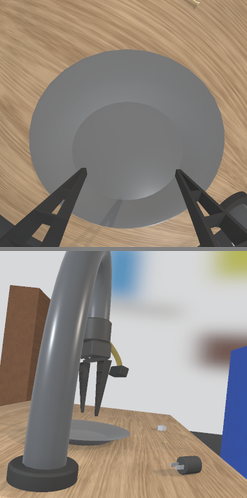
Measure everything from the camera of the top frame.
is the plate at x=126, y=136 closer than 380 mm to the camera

yes

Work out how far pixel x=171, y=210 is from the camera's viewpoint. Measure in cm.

I'd estimate 16.7 cm.

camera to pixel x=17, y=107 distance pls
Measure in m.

I'd say 0.147 m.

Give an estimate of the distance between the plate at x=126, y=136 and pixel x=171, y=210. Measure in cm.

I'd say 12.5 cm.

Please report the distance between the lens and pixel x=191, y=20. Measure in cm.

It's 11.9 cm away.

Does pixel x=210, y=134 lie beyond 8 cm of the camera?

yes

